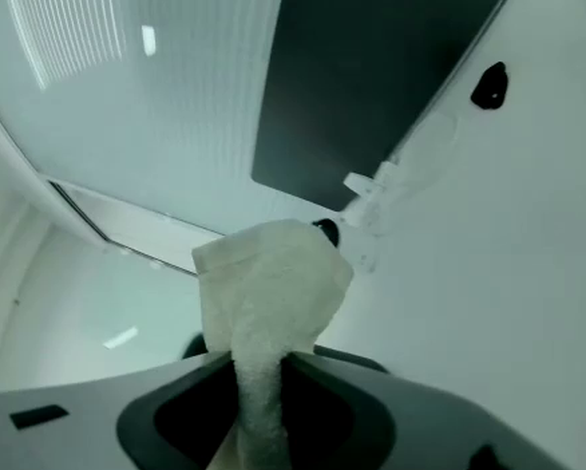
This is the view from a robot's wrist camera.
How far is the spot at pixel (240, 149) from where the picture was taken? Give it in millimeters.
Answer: It's roughly 467 millimeters from the lens.
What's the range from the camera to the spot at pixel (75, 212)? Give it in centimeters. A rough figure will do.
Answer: It's about 104 centimeters away.
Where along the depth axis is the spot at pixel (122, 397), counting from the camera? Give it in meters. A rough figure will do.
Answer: Somewhere near 0.04 meters.
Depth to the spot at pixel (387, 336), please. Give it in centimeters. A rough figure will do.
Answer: Roughly 23 centimeters from the viewpoint.
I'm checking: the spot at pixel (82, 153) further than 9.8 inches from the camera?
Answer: Yep
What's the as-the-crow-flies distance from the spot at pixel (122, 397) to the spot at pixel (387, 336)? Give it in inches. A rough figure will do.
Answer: Estimated: 10 inches.
